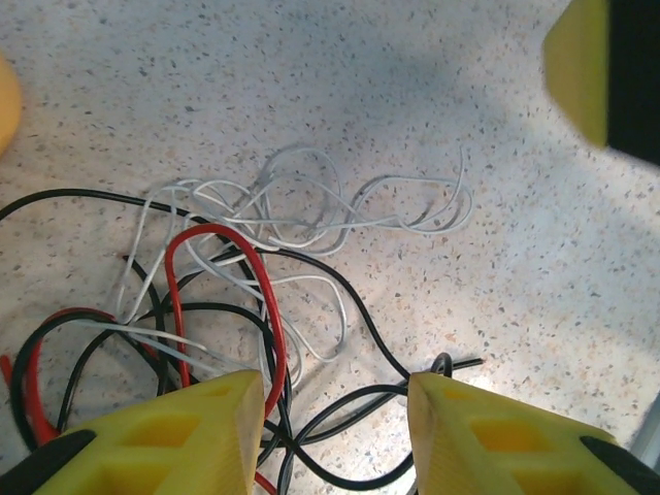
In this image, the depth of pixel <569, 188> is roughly 23.9 cm.
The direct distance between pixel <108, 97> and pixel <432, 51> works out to 18.6 cm.
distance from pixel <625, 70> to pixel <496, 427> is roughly 7.2 cm
